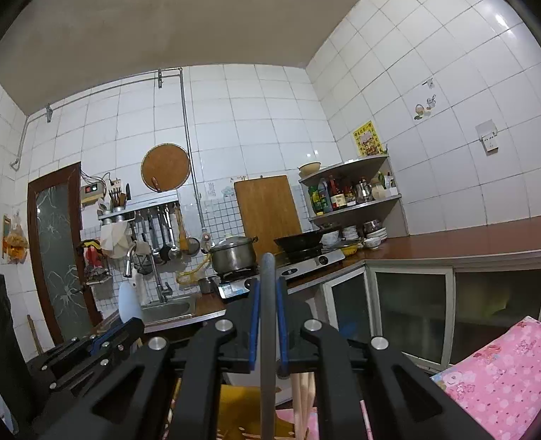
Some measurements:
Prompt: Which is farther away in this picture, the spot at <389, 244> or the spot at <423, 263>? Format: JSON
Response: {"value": "spot at <389, 244>"}

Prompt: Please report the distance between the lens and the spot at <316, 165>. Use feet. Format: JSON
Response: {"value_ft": 5.3}

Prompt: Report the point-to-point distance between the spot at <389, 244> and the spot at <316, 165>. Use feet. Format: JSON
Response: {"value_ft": 2.6}

